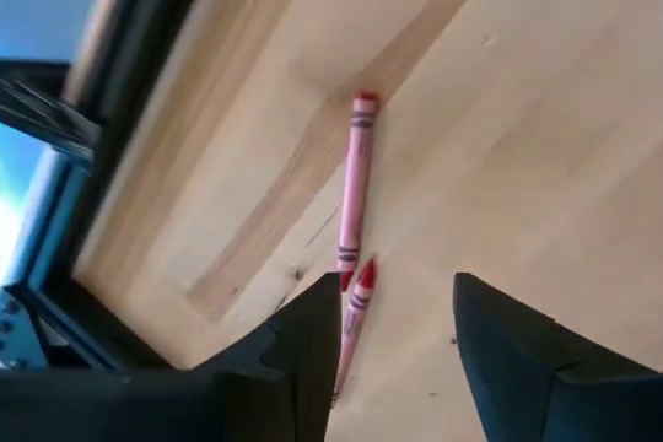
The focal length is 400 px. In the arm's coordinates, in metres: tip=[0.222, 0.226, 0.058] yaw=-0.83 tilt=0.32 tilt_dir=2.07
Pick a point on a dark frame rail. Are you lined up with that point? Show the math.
Dark frame rail: pixel (109, 138)
Where the gripper would land: (439, 225)
Gap right in the image ≈ -0.160 m
Gap up in the image ≈ 0.037 m
Image right, in the arm's axes = (cos(yaw), sin(yaw)) = (cos(-0.83), sin(-0.83)) = (0.675, -0.738)
Image up, in the arm's axes = (-sin(yaw), cos(yaw)) = (0.738, 0.675)
Move = gap right · image right + gap up · image up = -0.160 · (0.675, -0.738) + 0.037 · (0.738, 0.675) = (-0.081, 0.143) m
New position = tip + move = (0.222, 0.226) + (-0.081, 0.143) = (0.141, 0.369) m
Length of the move = √((-0.081)² + 0.143²) = 0.164 m
Lined up (within 0.02 m)? 0.164 ≥ 0.02, so no
